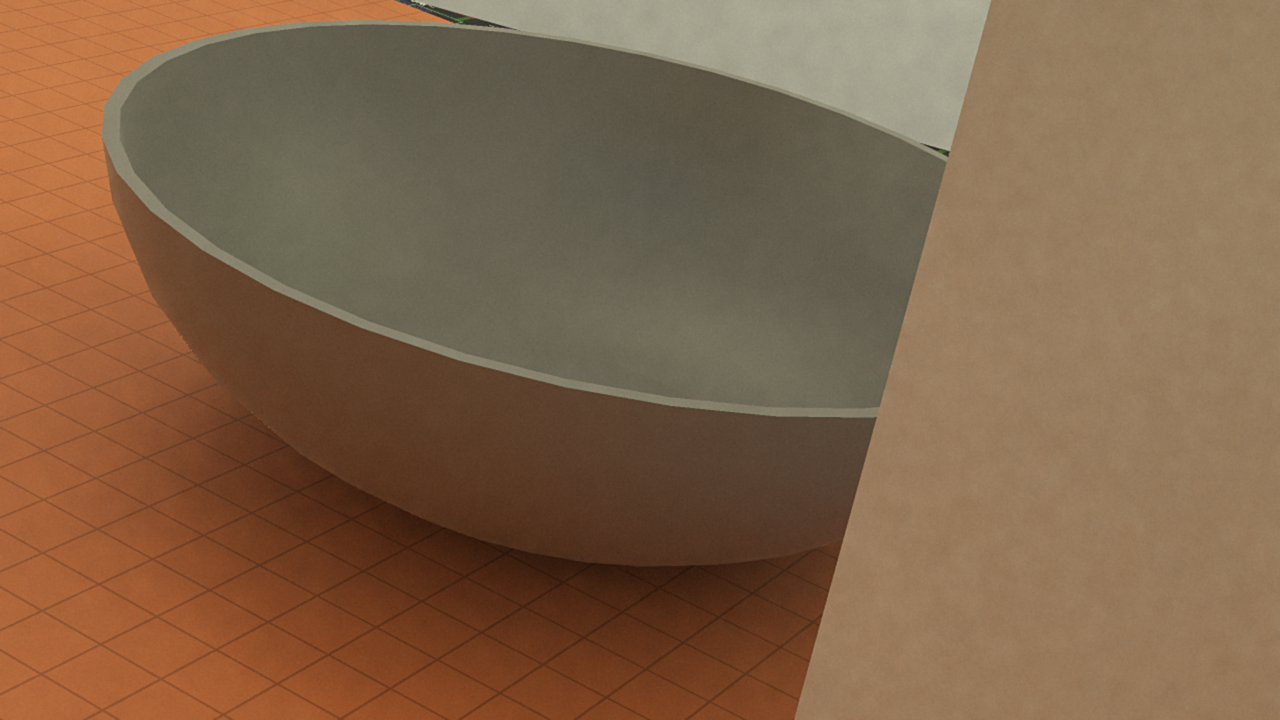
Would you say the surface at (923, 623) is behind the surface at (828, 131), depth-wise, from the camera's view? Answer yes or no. no
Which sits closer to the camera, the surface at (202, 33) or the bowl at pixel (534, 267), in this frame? the bowl at pixel (534, 267)
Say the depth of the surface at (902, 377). 0.209 meters
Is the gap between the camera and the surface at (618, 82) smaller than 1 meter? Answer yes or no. yes
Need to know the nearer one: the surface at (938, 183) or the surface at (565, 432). the surface at (565, 432)
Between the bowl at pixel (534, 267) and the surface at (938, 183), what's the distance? 0.090 meters
